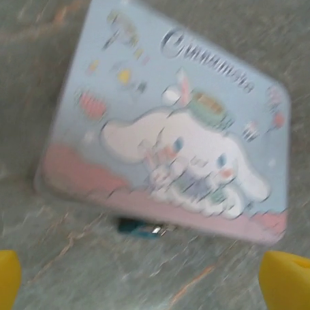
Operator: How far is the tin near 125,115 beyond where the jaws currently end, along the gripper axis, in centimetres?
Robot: 7.8 centimetres ahead.
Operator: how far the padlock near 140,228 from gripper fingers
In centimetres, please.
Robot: roughly 11.2 centimetres
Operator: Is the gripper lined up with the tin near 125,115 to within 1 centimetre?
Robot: no
